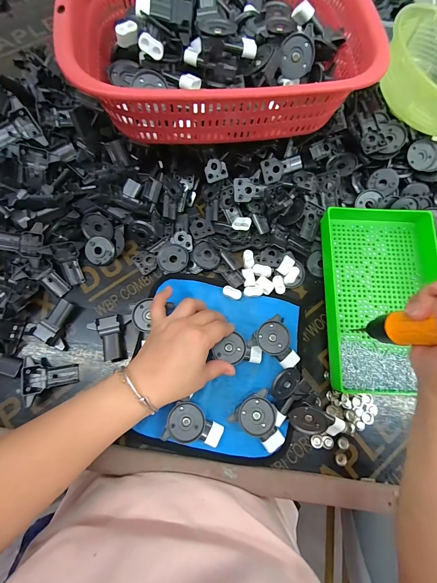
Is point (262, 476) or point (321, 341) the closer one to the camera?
point (262, 476)

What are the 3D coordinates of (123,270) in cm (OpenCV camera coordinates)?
(-13.8, -3.0, 39.7)

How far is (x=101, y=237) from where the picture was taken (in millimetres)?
386

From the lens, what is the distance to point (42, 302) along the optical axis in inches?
14.70

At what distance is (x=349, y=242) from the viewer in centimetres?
39.9

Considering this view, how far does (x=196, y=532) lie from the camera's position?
25.2 cm

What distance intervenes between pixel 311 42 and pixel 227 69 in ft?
0.355

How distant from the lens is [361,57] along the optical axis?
1.048ft

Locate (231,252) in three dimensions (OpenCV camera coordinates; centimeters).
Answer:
(1.9, -5.6, 39.7)

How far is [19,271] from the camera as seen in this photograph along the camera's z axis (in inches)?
14.17

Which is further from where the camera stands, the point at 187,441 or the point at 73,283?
the point at 73,283

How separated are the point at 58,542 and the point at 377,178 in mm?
554

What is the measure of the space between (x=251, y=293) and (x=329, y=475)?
0.785 feet

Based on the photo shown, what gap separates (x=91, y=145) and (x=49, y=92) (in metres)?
0.085

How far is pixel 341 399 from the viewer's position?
0.354 meters

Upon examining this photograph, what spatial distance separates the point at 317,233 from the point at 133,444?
375mm

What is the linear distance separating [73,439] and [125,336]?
0.501ft

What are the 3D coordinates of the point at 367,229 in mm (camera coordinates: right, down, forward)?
(219, -91, 404)

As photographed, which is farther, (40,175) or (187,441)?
(40,175)

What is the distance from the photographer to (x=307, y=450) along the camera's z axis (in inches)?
13.34

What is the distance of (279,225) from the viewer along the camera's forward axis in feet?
1.340
